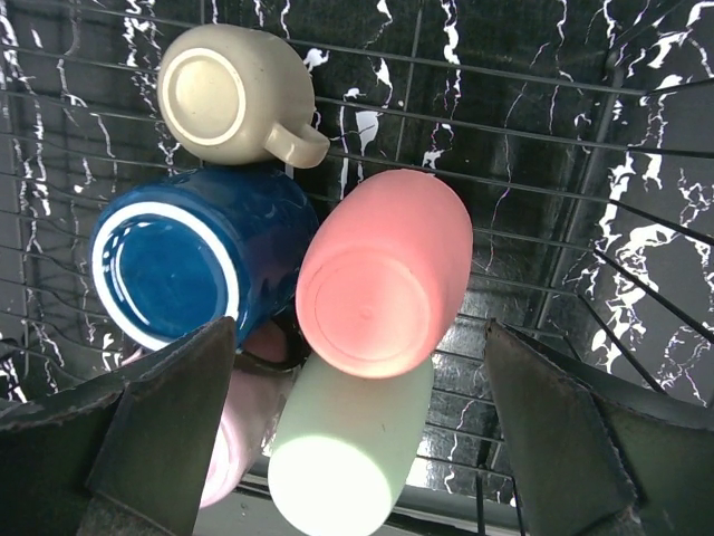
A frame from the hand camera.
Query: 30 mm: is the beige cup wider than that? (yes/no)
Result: yes
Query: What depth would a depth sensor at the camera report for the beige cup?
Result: Approximately 186 mm.
